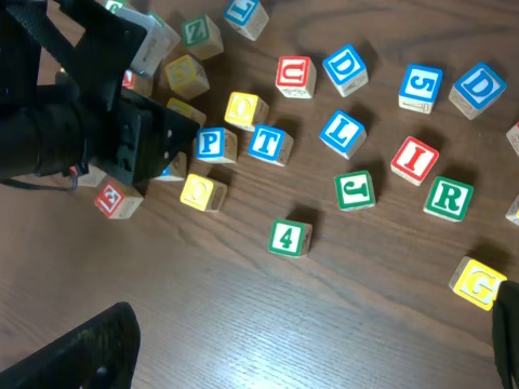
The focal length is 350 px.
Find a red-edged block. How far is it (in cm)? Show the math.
Location: (414, 160)
Edges: (403, 178), (424, 143)
Size in the image = √((424 − 403)² + (178 − 143)²) = 41 px
Real size ≈ 3.3 cm
Distance from the camera = focal length × real size / size in the image = 350 × 3.3 / 41 = 28.2 cm
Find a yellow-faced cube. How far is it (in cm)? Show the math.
Location: (247, 108)
Edges: (228, 105), (265, 117)
Size in the image = √((265 − 228)² + (117 − 105)²) = 39 px
Real size ≈ 3.8 cm
Distance from the camera = focal length × real size / size in the image = 350 × 3.8 / 39 = 34.1 cm
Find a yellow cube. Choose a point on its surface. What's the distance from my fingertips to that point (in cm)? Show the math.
Where the fingertips would meet: at (303, 321), depth ≈ 9.5 cm
Yellow cube: at (475, 282), depth ≈ 27.0 cm
Ahead = object depth − fingertip depth = 27.0 − 9.5 = 17.5 cm
Right of the fingertips ≈ 13.2 cm
Down from the fingertips ≈ 3.5 cm
Distance = √(ahead² + right² + down²) = √(17.5² + 13.2² + 3.5²) = 22.2 cm
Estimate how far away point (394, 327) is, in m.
0.311
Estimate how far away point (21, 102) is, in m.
0.213
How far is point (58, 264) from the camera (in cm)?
41.6
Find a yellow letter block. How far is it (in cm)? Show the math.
Location: (203, 193)
Edges: (184, 187), (223, 200)
Size in the image = √((223 − 184)² + (200 − 187)²) = 41 px
Real size ≈ 4.0 cm
Distance from the camera = focal length × real size / size in the image = 350 × 4.0 / 41 = 34.1 cm
